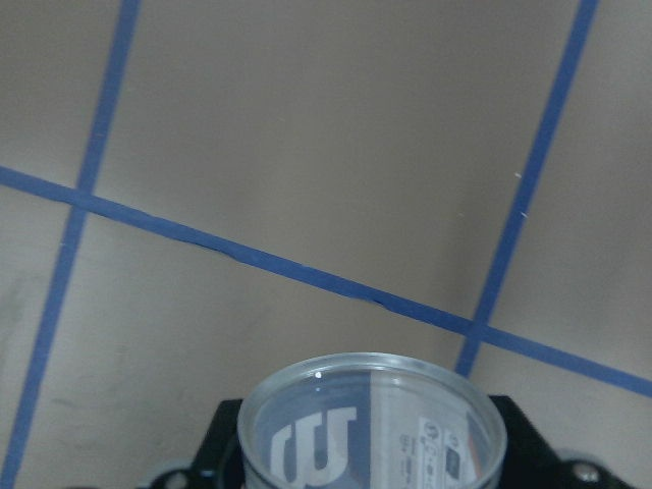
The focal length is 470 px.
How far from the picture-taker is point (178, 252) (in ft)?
0.88

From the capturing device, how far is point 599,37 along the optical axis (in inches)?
10.20

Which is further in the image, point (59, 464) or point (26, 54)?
point (59, 464)

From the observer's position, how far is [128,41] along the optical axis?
0.25m

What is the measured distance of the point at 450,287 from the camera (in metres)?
0.27

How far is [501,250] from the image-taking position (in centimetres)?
27.3

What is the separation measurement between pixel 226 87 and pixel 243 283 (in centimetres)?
11.0

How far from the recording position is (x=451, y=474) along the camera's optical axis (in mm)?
159

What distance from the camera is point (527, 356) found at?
0.919ft

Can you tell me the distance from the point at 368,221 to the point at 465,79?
94mm

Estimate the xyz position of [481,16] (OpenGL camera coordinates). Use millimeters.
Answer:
(84, 125, -257)

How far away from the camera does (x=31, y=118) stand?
0.26 meters

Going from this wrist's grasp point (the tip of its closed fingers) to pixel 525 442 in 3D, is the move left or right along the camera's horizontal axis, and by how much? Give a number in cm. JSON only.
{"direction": "right", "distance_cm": 3.8}

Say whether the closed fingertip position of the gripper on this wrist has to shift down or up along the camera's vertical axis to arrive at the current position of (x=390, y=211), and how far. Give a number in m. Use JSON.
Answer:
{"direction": "up", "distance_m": 0.077}

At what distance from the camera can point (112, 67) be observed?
256 millimetres

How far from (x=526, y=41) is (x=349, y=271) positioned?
16.0 cm

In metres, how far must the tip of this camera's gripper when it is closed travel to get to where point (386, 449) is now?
0.02

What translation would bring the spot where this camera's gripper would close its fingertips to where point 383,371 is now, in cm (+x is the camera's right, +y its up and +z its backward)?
(0.8, 1.3, -0.9)

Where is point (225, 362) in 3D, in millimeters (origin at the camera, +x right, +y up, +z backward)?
(-60, -68, -277)

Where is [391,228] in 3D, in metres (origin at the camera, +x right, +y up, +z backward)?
(0.037, 0.010, -0.270)

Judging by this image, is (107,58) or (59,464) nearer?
(107,58)

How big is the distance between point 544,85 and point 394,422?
0.666ft

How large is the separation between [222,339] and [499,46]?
0.23 m

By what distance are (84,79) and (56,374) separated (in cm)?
16.9
